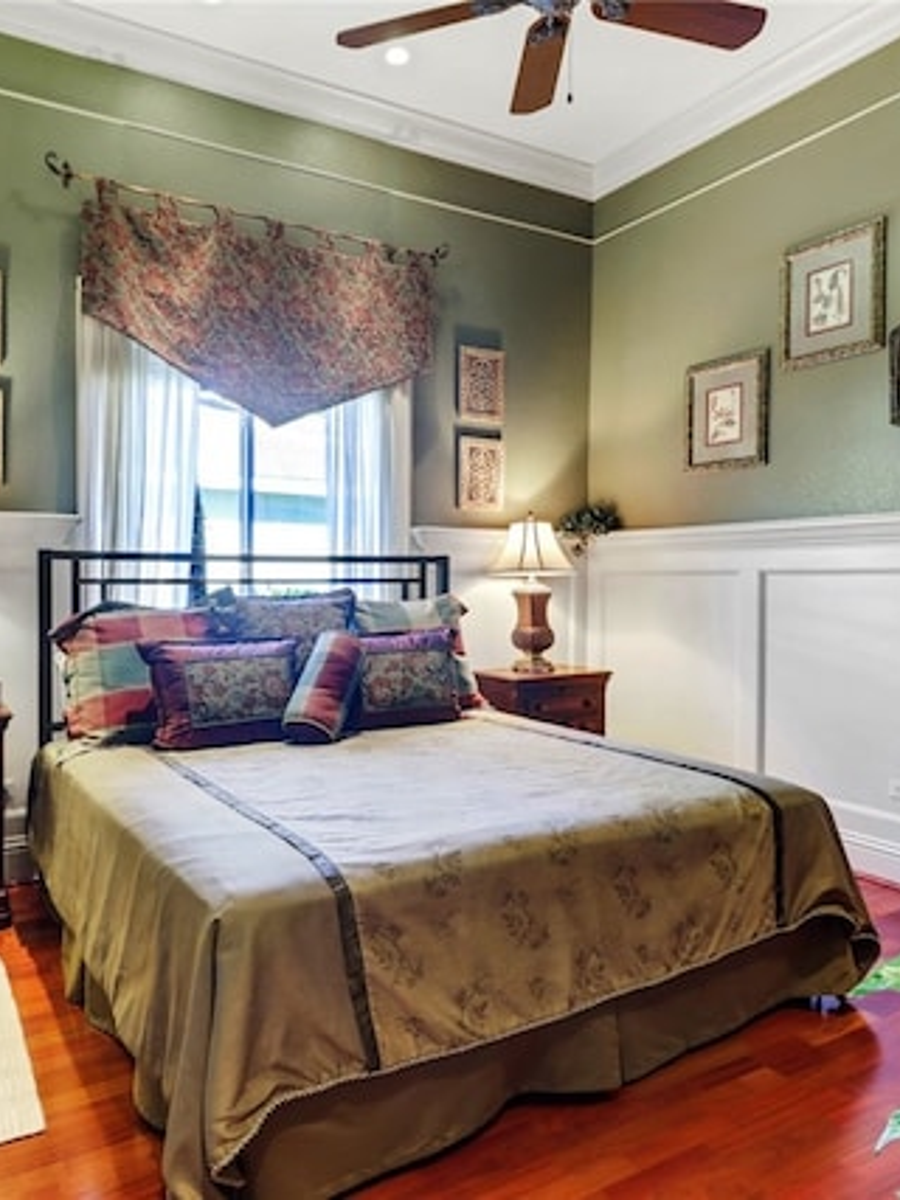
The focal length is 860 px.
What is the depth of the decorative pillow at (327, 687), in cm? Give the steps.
Opposite edges: (344, 630), (308, 743)
True size: about 40.8 cm
Size in pixels = sqrt((344 - 308)^2 + (743 - 630)^2) = 119 px
Distance = focal length * true size / size in pixels = 860 * 40.8 / 119 = 294.9 cm
